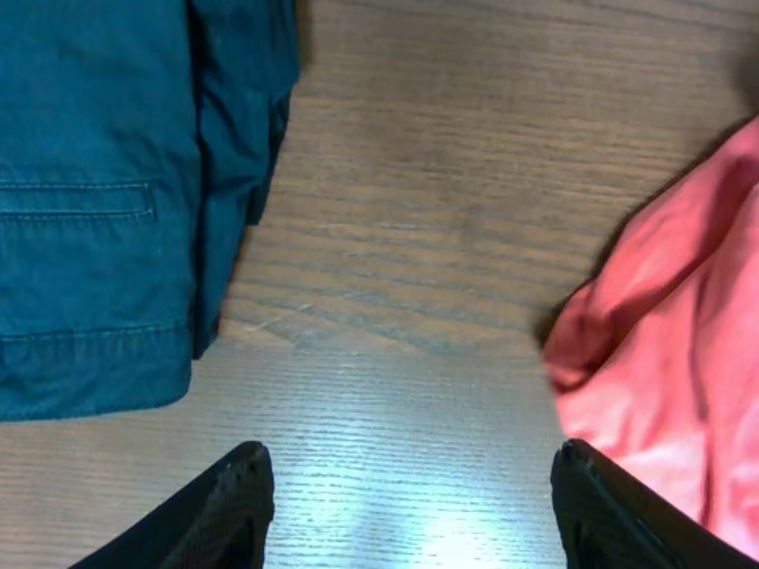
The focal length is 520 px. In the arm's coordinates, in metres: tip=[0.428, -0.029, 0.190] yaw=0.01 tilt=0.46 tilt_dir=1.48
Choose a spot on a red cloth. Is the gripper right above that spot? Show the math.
Red cloth: at (732, 346)
Spot straight below the gripper: (395, 344)
Gap right in the picture ≈ 0.160 m
Gap up in the picture ≈ 0.006 m
Picture right, in the arm's axes = (cos(yaw), sin(yaw)) = (cos(0.01), sin(0.01)) = (1.000, 0.010)
Picture up, in the arm's axes = (-sin(yaw), cos(yaw)) = (-0.010, 1.000)
Move = gap right * picture right + gap up * picture up = 0.160 * (1.000, 0.010) + 0.006 * (-0.010, 1.000) = (0.160, 0.008) m
Goal = tip + move = (0.428, -0.029) + (0.160, 0.008) = (0.588, -0.021) m
Distance to move = sqrt(0.160^2 + 0.008^2) = 0.160 m
Lined up (within 0.02 m)? 0.160 >= 0.02, so no
